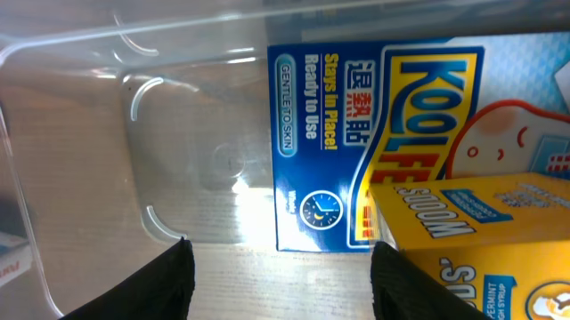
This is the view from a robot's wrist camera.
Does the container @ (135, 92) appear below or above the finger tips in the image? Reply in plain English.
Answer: The container @ (135, 92) appears above the finger tips in the image.
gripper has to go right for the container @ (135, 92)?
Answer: No.
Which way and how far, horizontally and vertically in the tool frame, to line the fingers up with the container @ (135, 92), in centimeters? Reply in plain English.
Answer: Aligning the claw with the container @ (135, 92) in gripper coordinates takes 8.7 cm to the left and 3.7 cm up.
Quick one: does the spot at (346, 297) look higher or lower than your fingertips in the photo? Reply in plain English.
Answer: The spot at (346, 297) is lower in the photo.
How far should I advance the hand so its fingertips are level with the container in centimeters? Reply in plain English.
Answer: For the fingertips to be even with the container, the arm must advance 9.9 cm.
